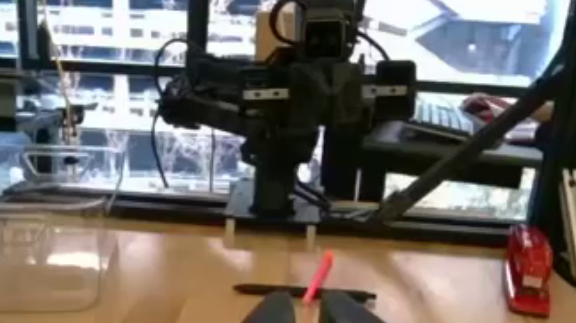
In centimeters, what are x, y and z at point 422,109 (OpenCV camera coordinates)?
(30.1, -11.5, 134.0)

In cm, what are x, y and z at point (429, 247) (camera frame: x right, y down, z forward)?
(18.2, 11.3, 75.1)

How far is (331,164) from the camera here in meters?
1.146

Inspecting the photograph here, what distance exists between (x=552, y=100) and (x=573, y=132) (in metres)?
0.050

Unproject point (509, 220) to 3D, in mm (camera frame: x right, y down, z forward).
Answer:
(309, 85, 819)

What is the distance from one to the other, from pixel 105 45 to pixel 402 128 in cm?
236.2

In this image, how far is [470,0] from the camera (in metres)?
2.975

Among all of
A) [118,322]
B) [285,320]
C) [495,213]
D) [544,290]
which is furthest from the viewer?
[495,213]

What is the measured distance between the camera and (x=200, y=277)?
605 mm

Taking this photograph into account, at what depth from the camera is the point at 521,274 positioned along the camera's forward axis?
1.943 ft

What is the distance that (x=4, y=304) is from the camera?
507mm

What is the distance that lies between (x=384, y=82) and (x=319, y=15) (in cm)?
10.0

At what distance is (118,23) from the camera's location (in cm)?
311.7

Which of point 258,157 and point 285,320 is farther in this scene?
point 258,157

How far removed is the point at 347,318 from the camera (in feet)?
0.294

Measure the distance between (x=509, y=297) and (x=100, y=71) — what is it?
113.79 inches

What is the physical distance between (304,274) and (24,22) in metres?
2.828

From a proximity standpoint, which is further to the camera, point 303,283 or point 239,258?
point 239,258

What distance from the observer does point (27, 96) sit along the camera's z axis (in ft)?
7.068

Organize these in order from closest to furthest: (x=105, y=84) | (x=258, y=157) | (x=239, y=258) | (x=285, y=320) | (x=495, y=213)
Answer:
1. (x=285, y=320)
2. (x=239, y=258)
3. (x=258, y=157)
4. (x=495, y=213)
5. (x=105, y=84)

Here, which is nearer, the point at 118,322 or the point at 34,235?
the point at 118,322

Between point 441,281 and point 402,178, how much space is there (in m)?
0.524

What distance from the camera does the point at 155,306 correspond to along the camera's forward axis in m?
0.531
